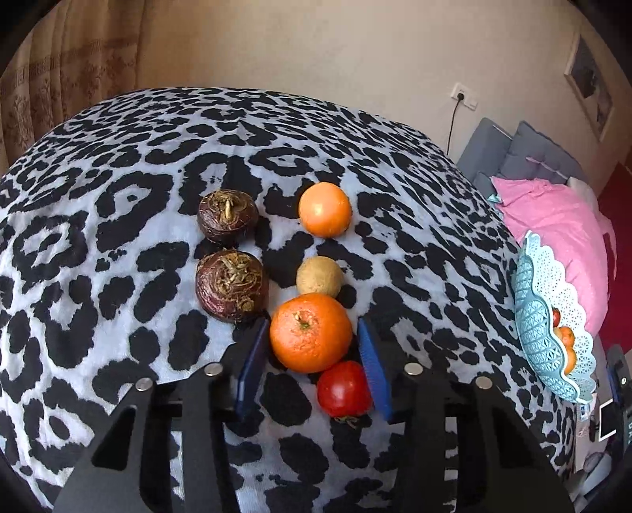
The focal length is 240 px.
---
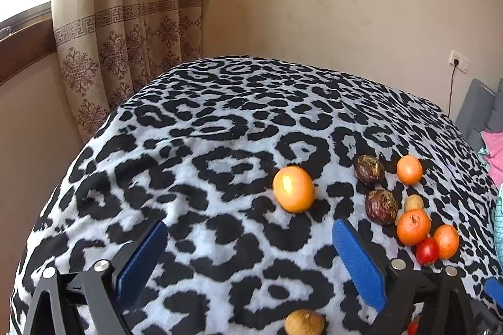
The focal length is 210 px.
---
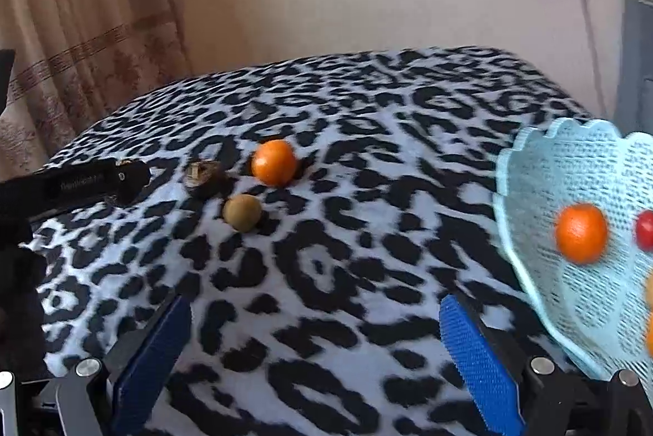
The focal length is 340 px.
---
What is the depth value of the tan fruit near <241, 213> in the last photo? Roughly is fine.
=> ~24 cm
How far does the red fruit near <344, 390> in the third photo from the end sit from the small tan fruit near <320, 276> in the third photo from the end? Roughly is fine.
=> ~6 cm
